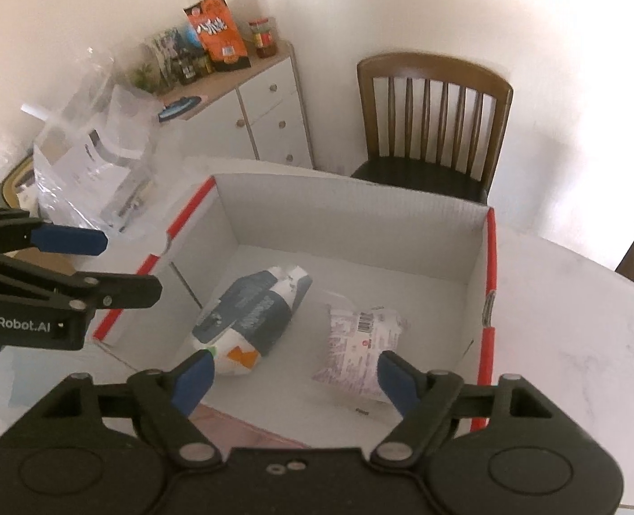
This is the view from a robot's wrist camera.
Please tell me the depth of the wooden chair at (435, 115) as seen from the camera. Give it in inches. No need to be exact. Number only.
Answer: 36
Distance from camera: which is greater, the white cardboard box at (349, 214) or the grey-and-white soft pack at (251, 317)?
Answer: white cardboard box
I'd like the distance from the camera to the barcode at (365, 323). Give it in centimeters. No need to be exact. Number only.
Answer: 27
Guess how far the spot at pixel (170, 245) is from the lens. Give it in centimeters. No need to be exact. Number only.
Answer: 29
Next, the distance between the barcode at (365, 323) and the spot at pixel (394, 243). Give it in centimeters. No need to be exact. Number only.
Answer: 9
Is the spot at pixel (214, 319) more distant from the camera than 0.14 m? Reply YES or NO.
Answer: YES
